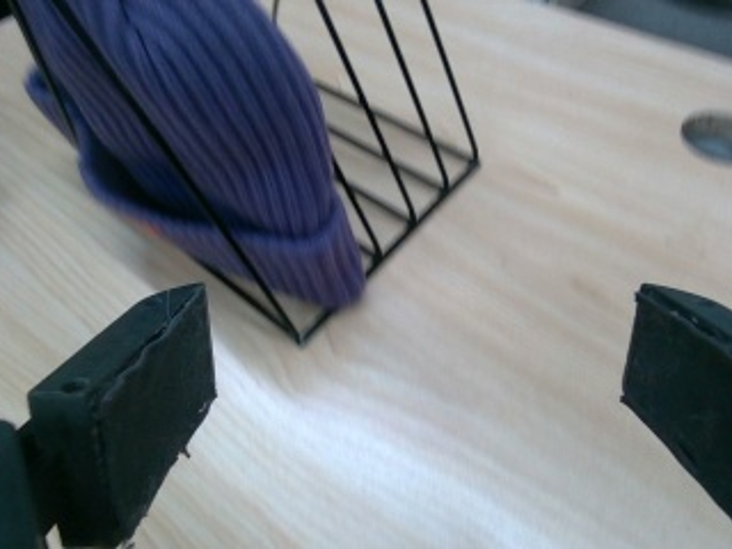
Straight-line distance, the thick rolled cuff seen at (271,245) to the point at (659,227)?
approx. 208 mm
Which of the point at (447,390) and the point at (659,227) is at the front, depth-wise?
the point at (447,390)
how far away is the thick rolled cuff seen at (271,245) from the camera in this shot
approx. 217 mm
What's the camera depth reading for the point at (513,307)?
approx. 244 mm
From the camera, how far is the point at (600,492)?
approx. 195 mm
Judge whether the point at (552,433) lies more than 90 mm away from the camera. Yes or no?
yes
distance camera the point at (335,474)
approx. 206 mm
